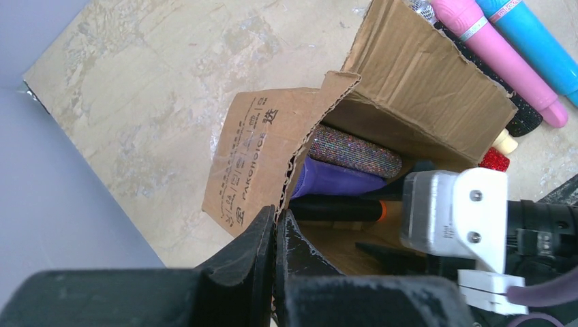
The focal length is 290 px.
Seen from the camera, of the surface at (401, 50) and the surface at (20, 75) the further one is the surface at (20, 75).
The surface at (447, 255) appears at a camera distance of 139 mm.
As the crow flies, the surface at (491, 287) to the surface at (513, 74) is 353 mm.
The actual distance between the surface at (401, 50) and the surface at (20, 75) is close to 662 mm.
In camera coordinates, the surface at (491, 287) has a depth of 130 mm.
Taking depth into account, the surface at (506, 47) and the surface at (447, 255) are 361 mm apart.
